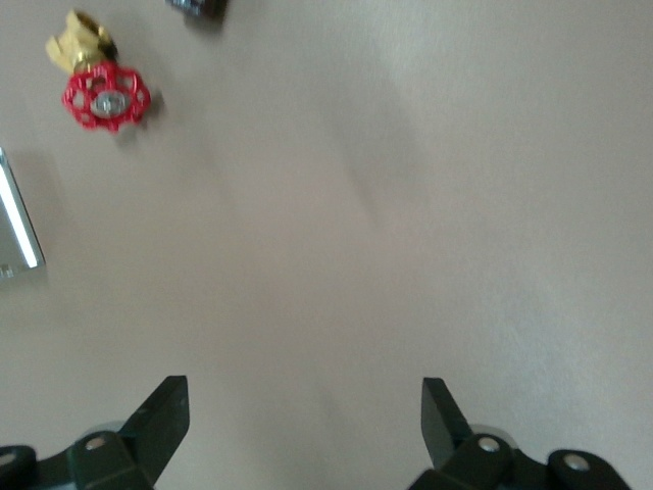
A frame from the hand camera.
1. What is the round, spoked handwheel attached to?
The handwheel is attached to a brass-coloured valve body.
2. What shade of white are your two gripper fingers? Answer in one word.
Black
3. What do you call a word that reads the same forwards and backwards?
A word that reads the same in both directions is called a palindrome.
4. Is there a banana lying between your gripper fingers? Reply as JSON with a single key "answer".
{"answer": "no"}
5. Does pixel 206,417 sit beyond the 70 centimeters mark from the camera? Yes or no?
No.
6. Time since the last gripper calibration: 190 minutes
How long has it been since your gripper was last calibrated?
It has been 190 minutes since the last gripper calibration.
